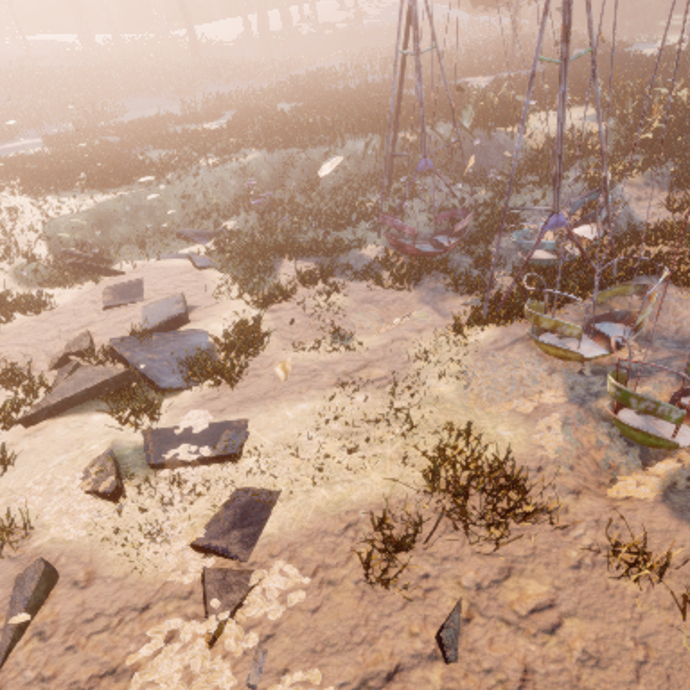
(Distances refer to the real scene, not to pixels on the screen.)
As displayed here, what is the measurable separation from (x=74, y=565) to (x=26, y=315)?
9176 millimetres

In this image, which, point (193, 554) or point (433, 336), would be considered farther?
point (433, 336)

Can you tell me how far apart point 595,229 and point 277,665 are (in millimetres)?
11262

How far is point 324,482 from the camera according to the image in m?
7.65

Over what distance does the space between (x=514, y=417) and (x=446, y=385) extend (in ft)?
4.14

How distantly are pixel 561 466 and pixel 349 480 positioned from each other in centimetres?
282

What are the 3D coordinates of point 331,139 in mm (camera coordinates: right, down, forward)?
(-413, -8041, 24223)

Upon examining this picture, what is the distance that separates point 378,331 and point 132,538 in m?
6.33

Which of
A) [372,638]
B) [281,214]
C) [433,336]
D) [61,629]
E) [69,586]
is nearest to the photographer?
[372,638]

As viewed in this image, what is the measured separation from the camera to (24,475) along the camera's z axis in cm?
891

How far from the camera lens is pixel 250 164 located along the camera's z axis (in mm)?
22887

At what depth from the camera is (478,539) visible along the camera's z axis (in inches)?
245

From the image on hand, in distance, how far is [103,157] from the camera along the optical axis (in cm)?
2680

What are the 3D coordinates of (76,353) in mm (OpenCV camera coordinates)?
(-5370, 242, 12238)

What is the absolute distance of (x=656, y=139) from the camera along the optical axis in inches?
763

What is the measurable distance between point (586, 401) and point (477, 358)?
203 centimetres

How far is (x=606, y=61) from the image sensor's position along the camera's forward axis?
32758mm

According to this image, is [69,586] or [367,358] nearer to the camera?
[69,586]

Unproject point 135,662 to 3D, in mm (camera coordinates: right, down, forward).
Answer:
(-2110, 3225, 5695)

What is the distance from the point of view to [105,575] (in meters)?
6.81

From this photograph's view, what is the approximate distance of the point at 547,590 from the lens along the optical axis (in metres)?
5.57

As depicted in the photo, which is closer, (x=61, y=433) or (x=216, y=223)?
(x=61, y=433)

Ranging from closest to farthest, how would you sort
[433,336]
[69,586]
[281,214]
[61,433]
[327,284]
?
[69,586]
[61,433]
[433,336]
[327,284]
[281,214]
